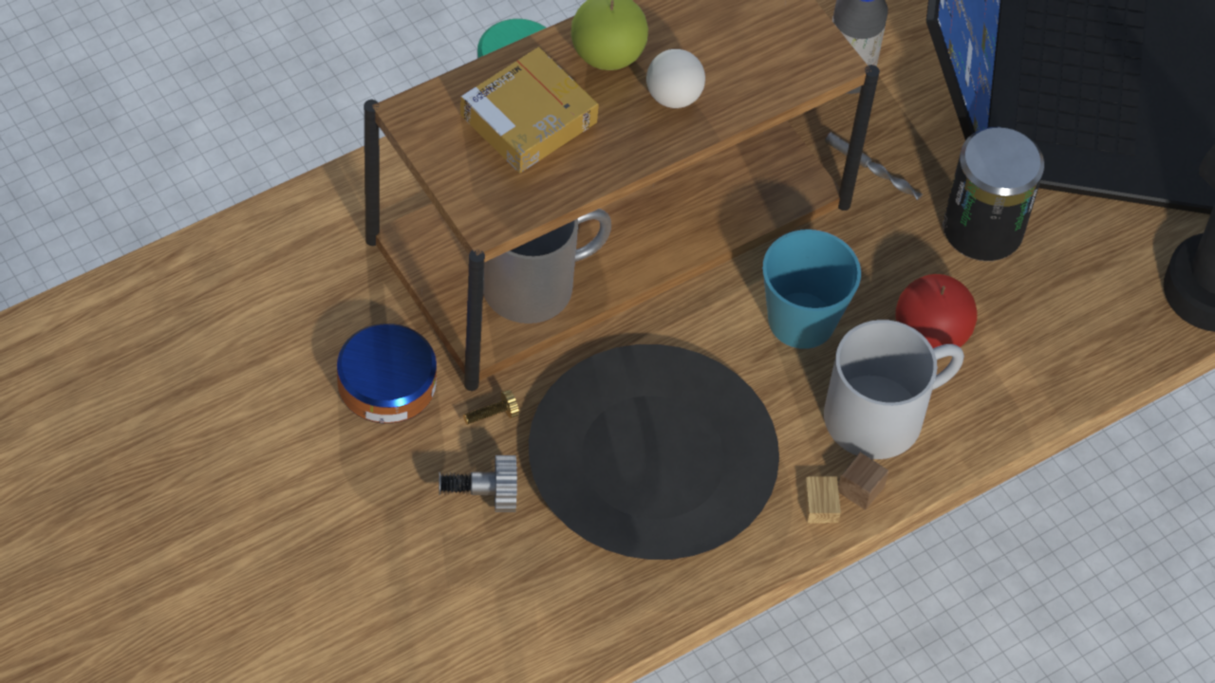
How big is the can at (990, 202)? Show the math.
Actual size ~ 12.4 cm
Endpoints: (974, 259), (1011, 129)
Size in pixels = sqrt((1011 - 974)**2 + (259 - 129)**2) = 135 px
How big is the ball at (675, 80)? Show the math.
Actual size ~ 4.8 cm
Endpoints: (675, 49), (675, 107)
Size in pixels = 107 - 49 = 58 px
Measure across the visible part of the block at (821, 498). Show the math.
Actual size ~ 4.0 cm
Endpoints: (820, 477), (824, 522)
Size in pixels = sqrt((824 - 820)**2 + (522 - 477)**2) = 45 px
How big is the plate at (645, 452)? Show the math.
Actual size ~ 21.3 cm
Endpoints: (529, 452), (778, 452)
Size in pixels = 778 - 529 = 249 px
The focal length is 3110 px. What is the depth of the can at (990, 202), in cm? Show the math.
Distance = focal length * actual size / size in pixels = 3110 * 12.4 / 135 = 285.7 cm
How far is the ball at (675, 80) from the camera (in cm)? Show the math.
Distance = focal length * actual size / size in pixels = 3110 * 4.8 / 58 = 257.4 cm
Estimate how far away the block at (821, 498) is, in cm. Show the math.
Distance = focal length * actual size / size in pixels = 3110 * 4.0 / 45 = 276.4 cm
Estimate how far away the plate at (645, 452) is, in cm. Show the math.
Distance = focal length * actual size / size in pixels = 3110 * 21.3 / 249 = 266.0 cm
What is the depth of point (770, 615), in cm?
340.5
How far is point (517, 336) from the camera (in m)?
2.69
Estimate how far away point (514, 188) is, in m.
2.56
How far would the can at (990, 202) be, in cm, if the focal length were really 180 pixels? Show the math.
Distance = focal length * actual size / size in pixels = 180 * 12.4 / 135 = 16.5 cm
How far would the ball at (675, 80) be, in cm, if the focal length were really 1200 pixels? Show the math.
Distance = focal length * actual size / size in pixels = 1200 * 4.8 / 58 = 99.3 cm
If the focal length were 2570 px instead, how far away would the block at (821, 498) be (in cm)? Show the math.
Distance = focal length * actual size / size in pixels = 2570 * 4.0 / 45 = 228.4 cm
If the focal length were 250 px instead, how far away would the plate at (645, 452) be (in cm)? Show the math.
Distance = focal length * actual size / size in pixels = 250 * 21.3 / 249 = 21.4 cm
